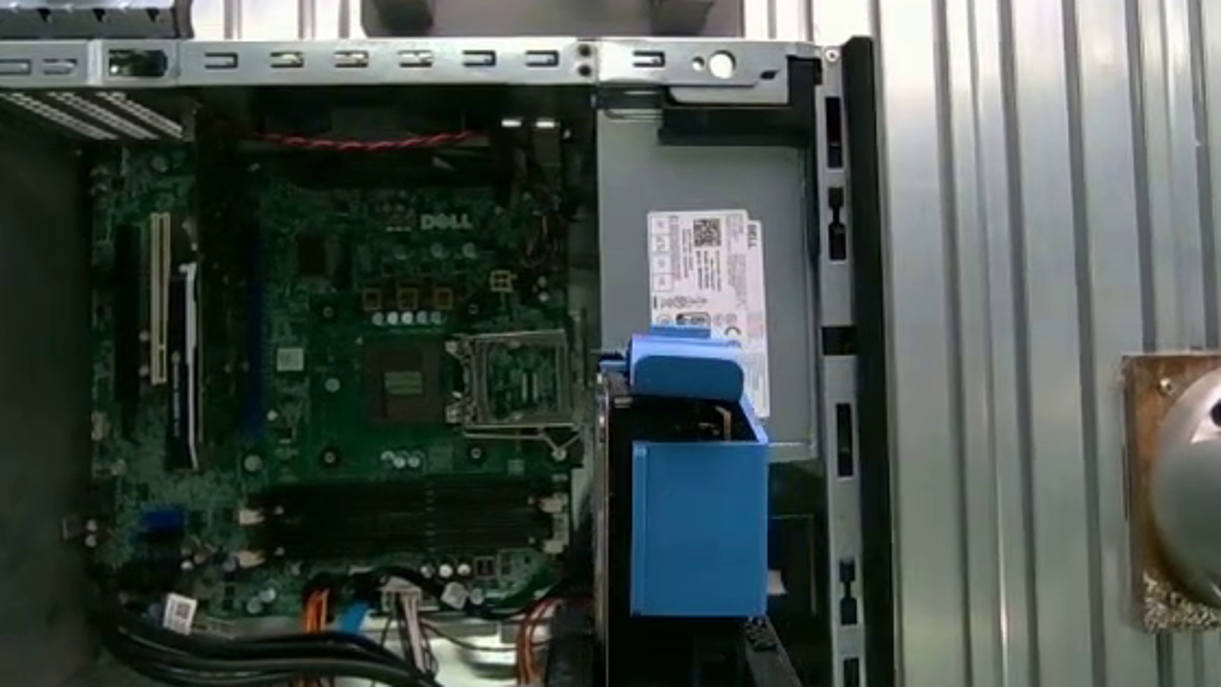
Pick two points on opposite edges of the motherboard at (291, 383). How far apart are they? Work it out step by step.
Actual size ≈ 24.7 cm
Edges: (95, 378), (581, 392)
Size in the image = √((581 − 95)² + (392 − 378)²) = 486 px
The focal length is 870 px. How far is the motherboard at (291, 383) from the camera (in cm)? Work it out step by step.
Distance = focal length × actual size / size in the image = 870 × 24.7 / 486 = 44.2 cm
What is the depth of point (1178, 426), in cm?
47.4
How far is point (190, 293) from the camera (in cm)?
37.2
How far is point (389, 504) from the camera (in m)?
0.440
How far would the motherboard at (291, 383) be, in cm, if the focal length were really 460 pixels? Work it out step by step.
Distance = focal length × actual size / size in the image = 460 × 24.7 / 486 = 23.4 cm
